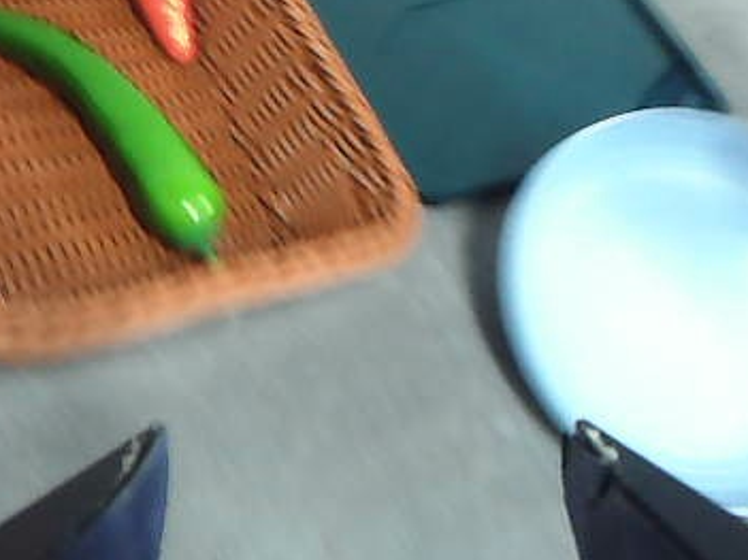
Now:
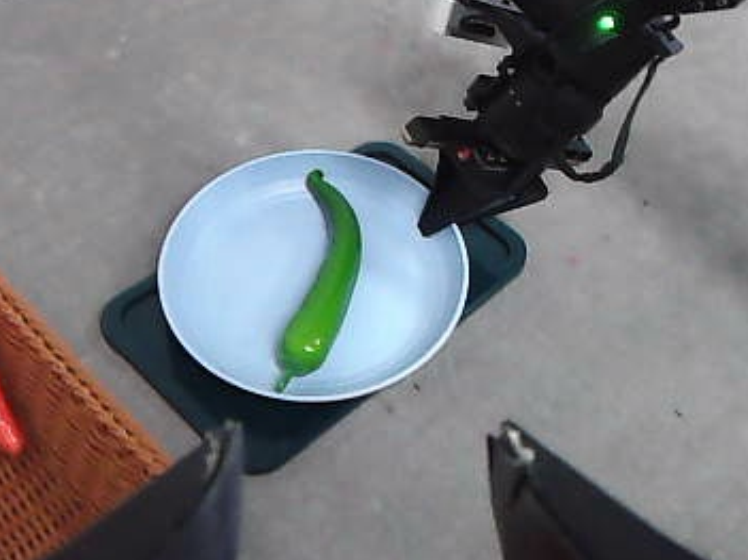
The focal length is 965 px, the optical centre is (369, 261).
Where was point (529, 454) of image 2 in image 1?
on the gripper
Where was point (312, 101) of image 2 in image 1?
out of view
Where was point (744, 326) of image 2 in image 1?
out of view
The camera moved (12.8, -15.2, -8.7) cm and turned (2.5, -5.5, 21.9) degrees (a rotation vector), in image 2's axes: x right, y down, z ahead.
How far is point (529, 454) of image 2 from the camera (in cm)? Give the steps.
Match in image 1: it moves with the camera, so can't triangulate
Estimated depth ≈ 12.0 cm
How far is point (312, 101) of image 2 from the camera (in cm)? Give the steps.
Match in image 1: out of view, so can't triangulate
Estimated depth ≈ 78.5 cm
